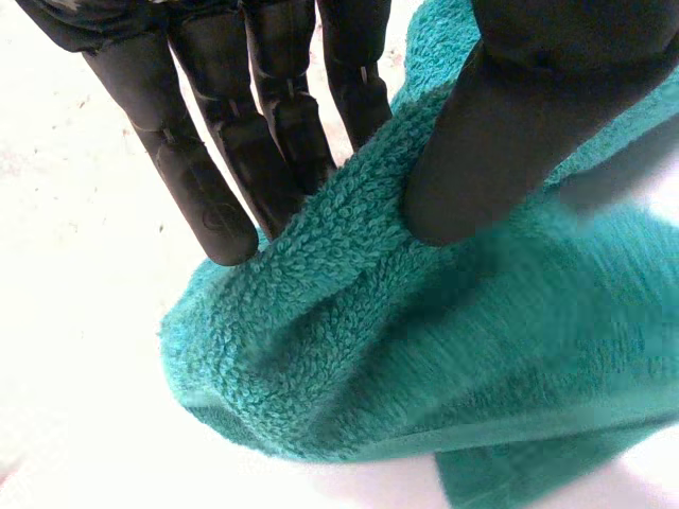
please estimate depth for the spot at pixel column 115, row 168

around 496 millimetres

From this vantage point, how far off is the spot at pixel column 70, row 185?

around 480 millimetres

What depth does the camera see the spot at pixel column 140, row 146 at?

around 505 millimetres

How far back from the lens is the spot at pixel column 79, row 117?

around 475 millimetres

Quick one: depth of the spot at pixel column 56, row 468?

around 414 millimetres

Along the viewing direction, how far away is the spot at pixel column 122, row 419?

around 407 millimetres

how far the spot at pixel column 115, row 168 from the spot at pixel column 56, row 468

around 330 millimetres

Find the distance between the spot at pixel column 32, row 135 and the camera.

around 460 millimetres

